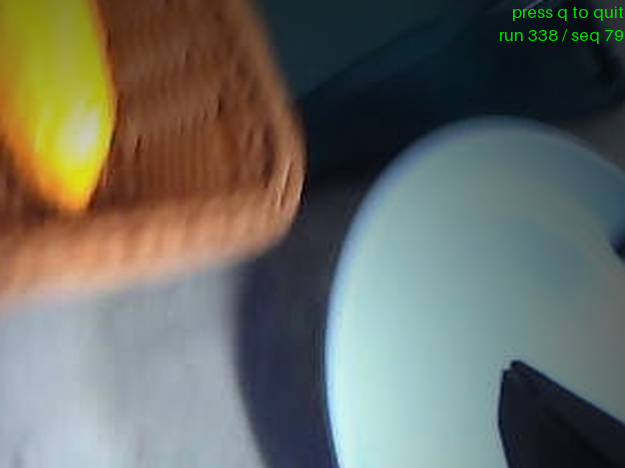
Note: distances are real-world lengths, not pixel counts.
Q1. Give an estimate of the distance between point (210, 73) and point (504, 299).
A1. ~7.0 inches

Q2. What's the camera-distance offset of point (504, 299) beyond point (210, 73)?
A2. 4.1 inches behind.

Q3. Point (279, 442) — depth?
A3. It's 14.3 inches away.

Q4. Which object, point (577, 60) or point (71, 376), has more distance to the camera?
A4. I'd go with point (577, 60).

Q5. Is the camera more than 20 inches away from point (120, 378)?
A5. no

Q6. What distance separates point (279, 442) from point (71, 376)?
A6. Looks like 3.2 inches.

